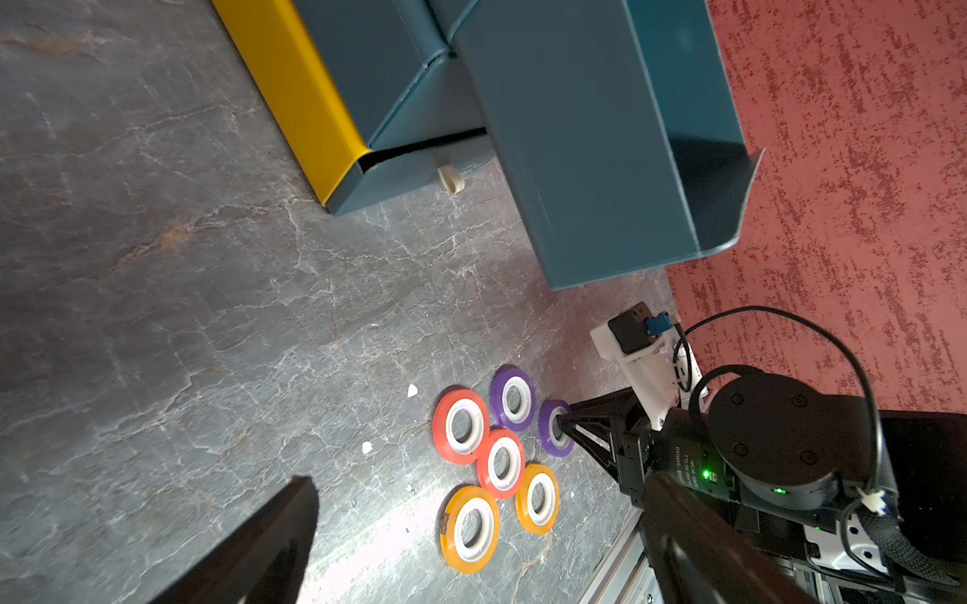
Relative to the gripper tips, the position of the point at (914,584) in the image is lower.
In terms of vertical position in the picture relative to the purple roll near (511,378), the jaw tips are further down.
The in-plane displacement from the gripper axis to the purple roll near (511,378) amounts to 0.031 meters right and 0.123 meters down.
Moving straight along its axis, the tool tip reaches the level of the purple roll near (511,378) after 0.197 meters.
